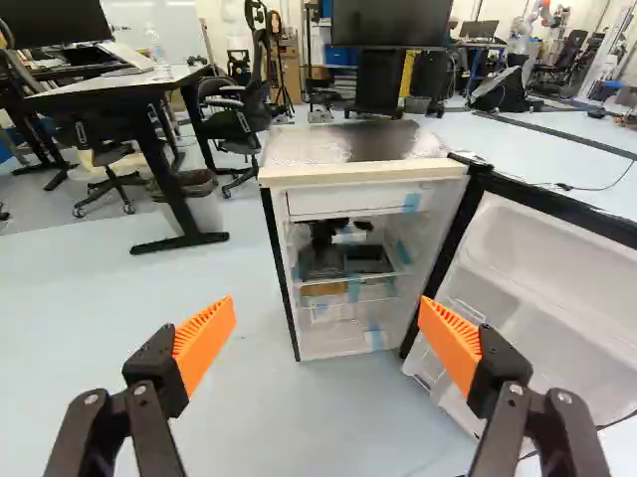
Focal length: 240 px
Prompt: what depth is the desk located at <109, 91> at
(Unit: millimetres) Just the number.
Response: 691

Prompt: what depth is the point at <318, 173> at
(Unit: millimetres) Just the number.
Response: 457

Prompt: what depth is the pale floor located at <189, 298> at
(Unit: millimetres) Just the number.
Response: 1201

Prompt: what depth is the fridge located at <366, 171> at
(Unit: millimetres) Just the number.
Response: 468

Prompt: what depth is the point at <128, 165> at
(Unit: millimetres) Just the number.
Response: 2279

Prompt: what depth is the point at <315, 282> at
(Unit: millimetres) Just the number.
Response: 732

